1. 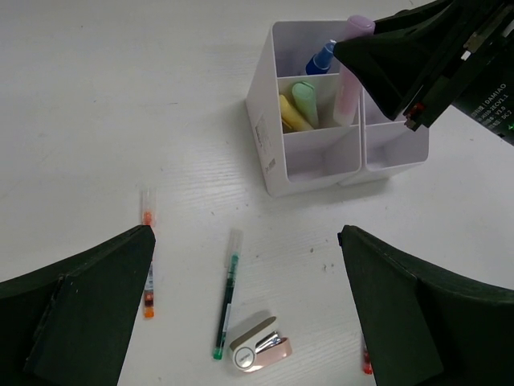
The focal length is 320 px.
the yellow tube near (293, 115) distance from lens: 13 inches
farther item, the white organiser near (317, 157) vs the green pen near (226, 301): the white organiser
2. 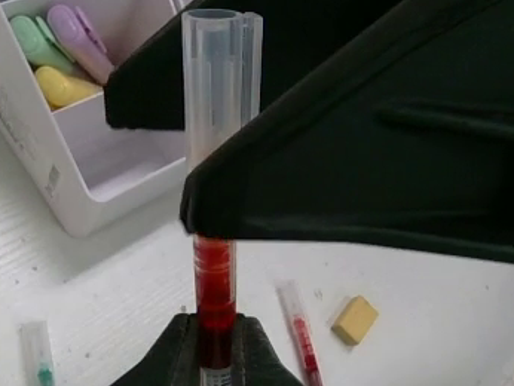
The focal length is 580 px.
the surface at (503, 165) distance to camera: 4 inches
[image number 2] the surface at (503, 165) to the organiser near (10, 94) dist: 11 inches
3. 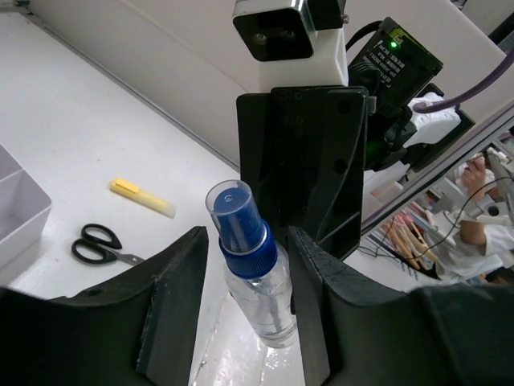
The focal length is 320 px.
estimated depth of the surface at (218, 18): 28 inches
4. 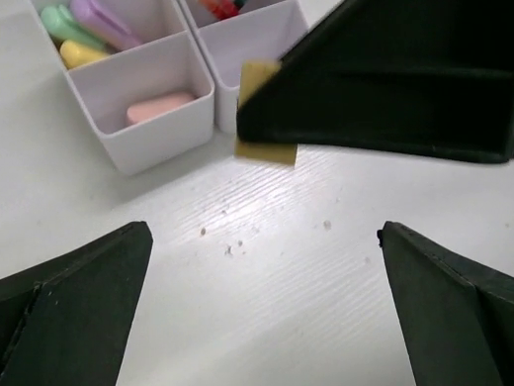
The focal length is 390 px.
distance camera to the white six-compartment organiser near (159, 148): 13 inches
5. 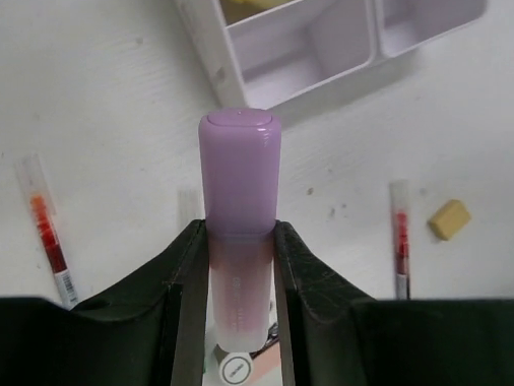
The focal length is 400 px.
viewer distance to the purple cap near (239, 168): 5 inches
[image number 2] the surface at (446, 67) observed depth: 4 inches
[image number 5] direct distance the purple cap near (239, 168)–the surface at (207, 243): 1 inch
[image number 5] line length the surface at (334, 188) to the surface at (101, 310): 11 inches
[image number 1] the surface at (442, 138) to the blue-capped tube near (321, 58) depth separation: 7 inches
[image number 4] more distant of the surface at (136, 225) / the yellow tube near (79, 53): the yellow tube near (79, 53)
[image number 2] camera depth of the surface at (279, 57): 6 inches
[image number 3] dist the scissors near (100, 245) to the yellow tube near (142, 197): 5 inches
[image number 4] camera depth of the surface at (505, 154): 4 inches
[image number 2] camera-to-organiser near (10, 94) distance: 13 inches
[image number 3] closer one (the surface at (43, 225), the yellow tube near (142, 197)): the surface at (43, 225)
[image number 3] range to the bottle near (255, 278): 5 inches
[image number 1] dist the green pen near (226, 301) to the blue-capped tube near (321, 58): 11 inches
